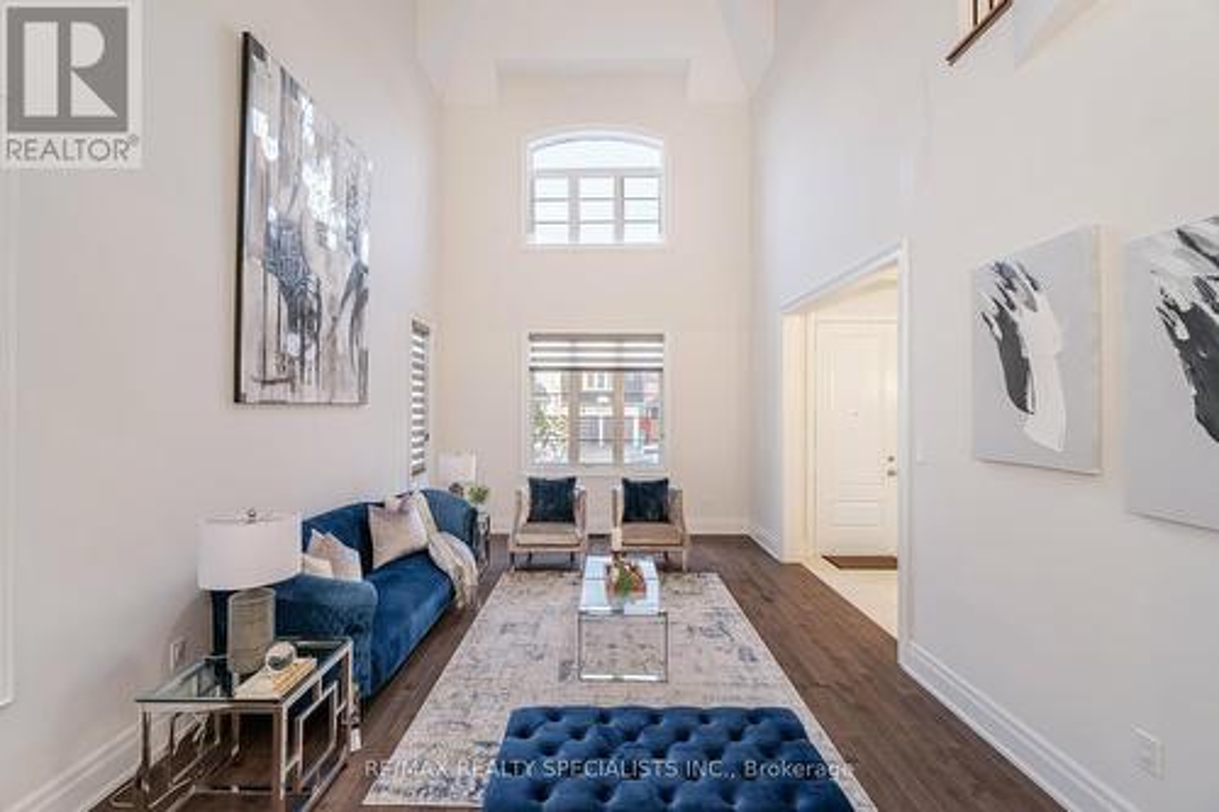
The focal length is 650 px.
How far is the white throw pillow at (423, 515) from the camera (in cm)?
516.8
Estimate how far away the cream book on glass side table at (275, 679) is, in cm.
243.2
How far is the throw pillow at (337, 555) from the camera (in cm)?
368.2
